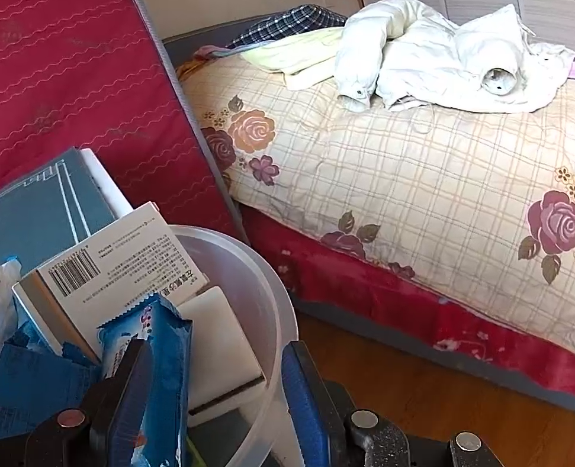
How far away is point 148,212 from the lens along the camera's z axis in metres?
0.21

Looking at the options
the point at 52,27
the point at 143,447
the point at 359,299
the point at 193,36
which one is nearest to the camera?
the point at 143,447

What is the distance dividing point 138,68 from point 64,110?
197 mm

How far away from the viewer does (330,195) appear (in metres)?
0.89

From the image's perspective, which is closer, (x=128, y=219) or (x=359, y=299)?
(x=128, y=219)

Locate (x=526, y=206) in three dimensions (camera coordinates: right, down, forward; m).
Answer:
(0.501, -0.061, 0.638)

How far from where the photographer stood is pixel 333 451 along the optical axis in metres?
0.07

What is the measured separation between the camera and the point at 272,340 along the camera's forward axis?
0.16m

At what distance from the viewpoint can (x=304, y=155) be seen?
2.991 ft

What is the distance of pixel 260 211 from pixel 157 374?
88.4cm

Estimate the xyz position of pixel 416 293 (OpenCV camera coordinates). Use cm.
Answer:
(29.8, 13.2, 79.6)

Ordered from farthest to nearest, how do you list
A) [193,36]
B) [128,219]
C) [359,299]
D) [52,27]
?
[193,36], [359,299], [52,27], [128,219]

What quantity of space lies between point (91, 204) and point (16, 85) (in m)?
0.47

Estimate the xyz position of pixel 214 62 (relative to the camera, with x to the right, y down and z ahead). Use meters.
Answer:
(-0.227, -0.588, 1.137)

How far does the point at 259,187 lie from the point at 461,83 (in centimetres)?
58.0

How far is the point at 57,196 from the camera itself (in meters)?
0.43

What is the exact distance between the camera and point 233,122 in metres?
0.95

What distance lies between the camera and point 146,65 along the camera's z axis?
0.74 metres

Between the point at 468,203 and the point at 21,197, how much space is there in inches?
33.02

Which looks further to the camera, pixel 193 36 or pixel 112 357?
pixel 193 36

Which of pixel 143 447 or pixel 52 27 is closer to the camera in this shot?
pixel 143 447

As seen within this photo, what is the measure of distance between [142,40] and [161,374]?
842 mm

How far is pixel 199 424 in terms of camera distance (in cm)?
15.5
